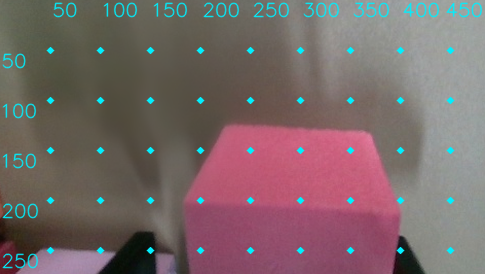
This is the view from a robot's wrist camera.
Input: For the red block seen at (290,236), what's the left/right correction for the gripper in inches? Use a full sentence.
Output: To line the gripper up with the red block seen at (290,236), it needs to move 0.3 inches to the right.
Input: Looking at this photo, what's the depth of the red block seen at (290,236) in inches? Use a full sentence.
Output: From the lens, the red block seen at (290,236) is about 4.3 inches away.
